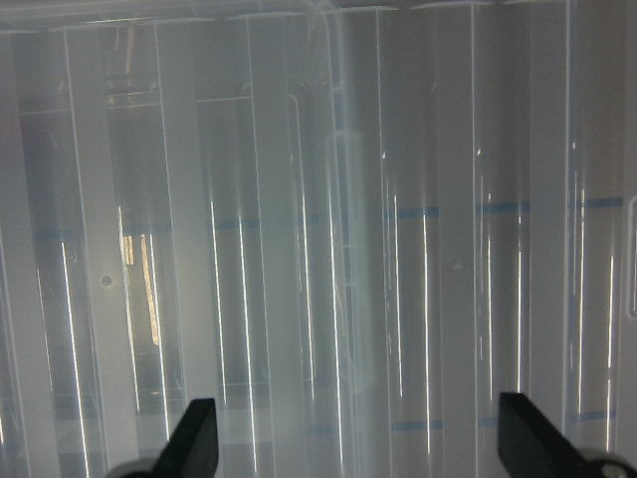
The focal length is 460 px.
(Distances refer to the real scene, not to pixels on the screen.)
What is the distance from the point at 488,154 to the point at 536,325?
19.5 centimetres

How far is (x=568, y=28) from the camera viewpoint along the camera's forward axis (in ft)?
1.55

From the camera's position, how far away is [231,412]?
1.708 feet

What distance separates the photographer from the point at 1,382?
516 millimetres

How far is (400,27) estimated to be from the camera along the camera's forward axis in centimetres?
47.4

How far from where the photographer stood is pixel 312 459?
1.729 feet

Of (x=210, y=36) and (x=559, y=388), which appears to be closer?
(x=210, y=36)

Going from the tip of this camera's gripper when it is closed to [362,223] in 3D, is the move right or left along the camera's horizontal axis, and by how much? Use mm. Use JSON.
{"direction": "right", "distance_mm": 34}

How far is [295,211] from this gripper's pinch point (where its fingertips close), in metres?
0.35

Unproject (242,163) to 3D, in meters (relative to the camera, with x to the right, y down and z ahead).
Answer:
(-0.083, -0.079, 0.489)

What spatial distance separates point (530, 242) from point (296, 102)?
0.29 meters

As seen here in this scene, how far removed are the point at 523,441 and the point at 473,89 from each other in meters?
0.42

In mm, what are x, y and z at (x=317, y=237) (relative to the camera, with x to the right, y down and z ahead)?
(-4, -2, 498)

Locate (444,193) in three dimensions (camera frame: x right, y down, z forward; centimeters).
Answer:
(13.2, -4.8, 49.4)

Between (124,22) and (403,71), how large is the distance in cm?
29.0

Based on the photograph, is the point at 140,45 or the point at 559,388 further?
the point at 559,388

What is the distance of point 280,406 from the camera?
0.52 metres

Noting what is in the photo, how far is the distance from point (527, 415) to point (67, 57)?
1.731 ft

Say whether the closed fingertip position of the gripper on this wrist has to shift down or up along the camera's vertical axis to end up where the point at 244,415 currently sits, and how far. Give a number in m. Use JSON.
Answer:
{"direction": "down", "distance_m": 0.141}

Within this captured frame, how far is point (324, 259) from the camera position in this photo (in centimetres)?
50.1

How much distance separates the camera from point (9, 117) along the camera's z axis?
0.48 meters

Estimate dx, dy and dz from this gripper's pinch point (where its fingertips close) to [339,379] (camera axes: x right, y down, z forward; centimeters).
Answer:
(1.0, 9.9, 35.6)

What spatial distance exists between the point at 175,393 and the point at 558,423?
43.4 cm

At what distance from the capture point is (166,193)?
0.49 metres
